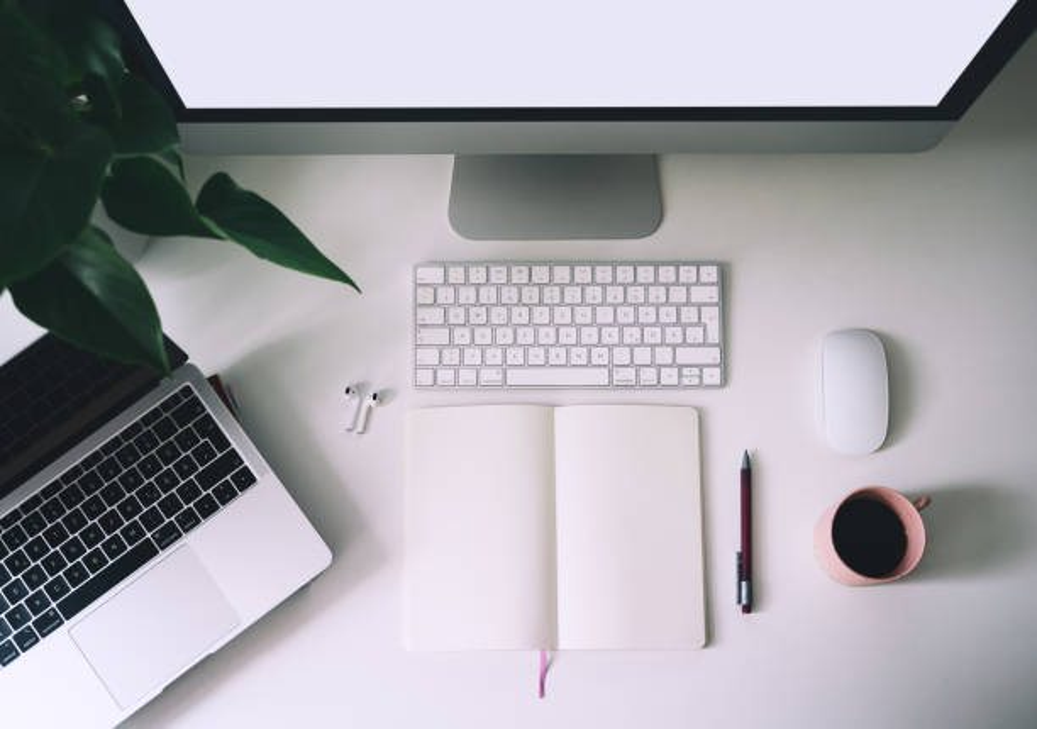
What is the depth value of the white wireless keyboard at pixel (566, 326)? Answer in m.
roughly 0.944 meters

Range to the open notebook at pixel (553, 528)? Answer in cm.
roughly 91.8 centimeters

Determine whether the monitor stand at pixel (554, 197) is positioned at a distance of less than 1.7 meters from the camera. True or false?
true

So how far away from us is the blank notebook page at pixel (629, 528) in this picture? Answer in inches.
roughly 35.9 inches

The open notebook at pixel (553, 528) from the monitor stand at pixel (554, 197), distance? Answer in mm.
roughly 301 millimeters

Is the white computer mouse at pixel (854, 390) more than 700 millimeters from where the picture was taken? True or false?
true

